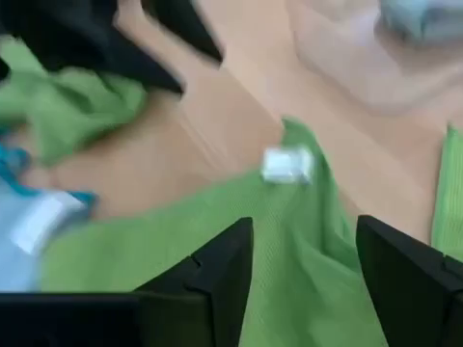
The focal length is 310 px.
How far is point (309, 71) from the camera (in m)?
0.307
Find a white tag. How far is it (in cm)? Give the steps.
Location: (287, 166)
Endpoints: (261, 164), (315, 164)
Span in the image = 315 − 261 = 54 px
True span ≈ 3.8 cm
Depth = focal length × true span ÷ span in the image = 310 × 3.8 ÷ 54 = 21.8 cm
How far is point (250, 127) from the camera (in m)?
0.273
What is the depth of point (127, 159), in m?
0.272
